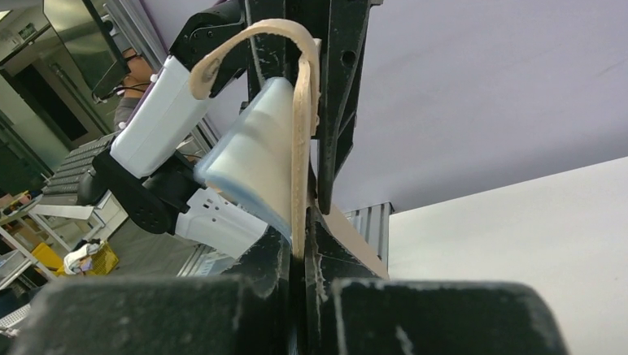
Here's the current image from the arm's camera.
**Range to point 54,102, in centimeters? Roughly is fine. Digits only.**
426

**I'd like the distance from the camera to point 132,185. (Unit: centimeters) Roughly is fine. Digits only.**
41

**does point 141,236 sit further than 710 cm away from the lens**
no

